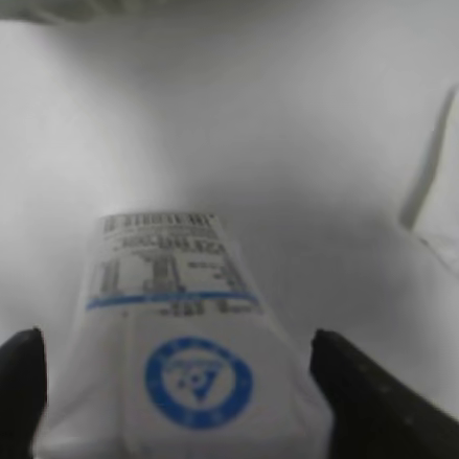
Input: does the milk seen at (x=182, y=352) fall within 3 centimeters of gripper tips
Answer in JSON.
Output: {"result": false}
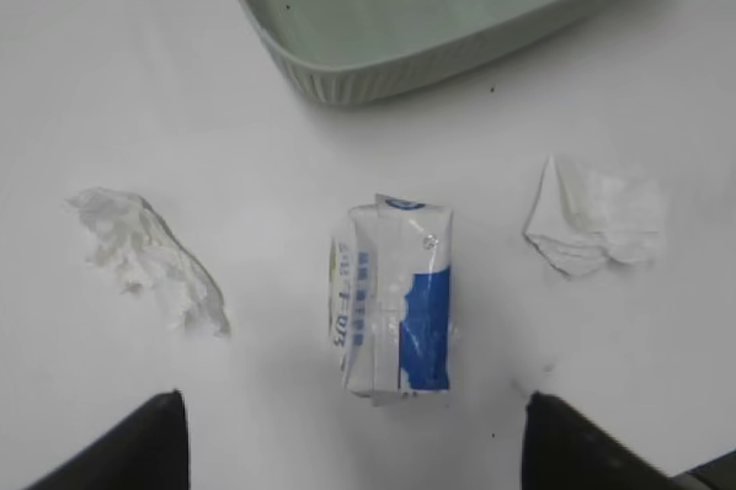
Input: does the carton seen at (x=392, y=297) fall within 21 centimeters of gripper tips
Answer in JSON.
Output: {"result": true}
